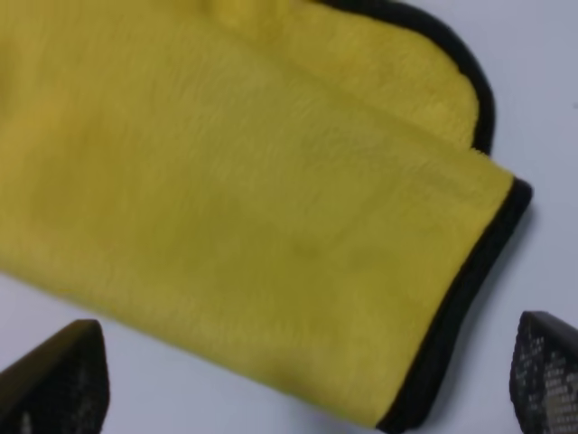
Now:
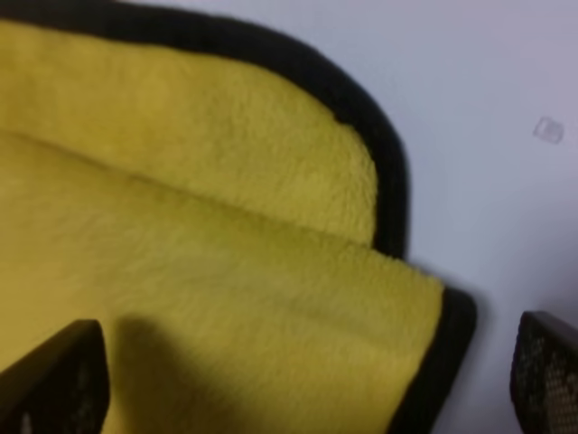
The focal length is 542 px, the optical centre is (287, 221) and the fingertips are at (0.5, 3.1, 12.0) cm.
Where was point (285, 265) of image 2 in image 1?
[419, 145]
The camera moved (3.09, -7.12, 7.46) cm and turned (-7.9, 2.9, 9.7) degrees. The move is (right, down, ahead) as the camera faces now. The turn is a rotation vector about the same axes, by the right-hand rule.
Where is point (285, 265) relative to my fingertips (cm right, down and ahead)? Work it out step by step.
Match in image 1: (419, 145)
Lens distortion: small
Corrected for the turn = (419, 145) rotated by (7.9, -2.9, -9.7) degrees = (373, 49)
Shift in y = 49 - 265 = -216 px
Pixels from centre = 49 - 221 = -172 px
Depth = (focal length · move down - pixels from centre · move ahead) / shift = (542 · (-7.12) - (-172) · 7.46) / (-216) = (-3859.04 - (-1283.12)) / (-216) = -2575.92 / (-216) = 11.9 cm
Right of the camera = (x - centre x) · depth / focal length = (285 - 287) · 11.9 / 542 = 0.0 cm
Down from the camera = (y - centre y) · depth / focal length = (265 - 221) · 11.9 / 542 = 1.0 cm
From the fingertips = (right, down, depth) - fingertips = (0.0, 1.0, 11.9) - (0.5, 3.1, 12.0) = (-0.5, -2.1, -0.1) cm
Between the fingers? no
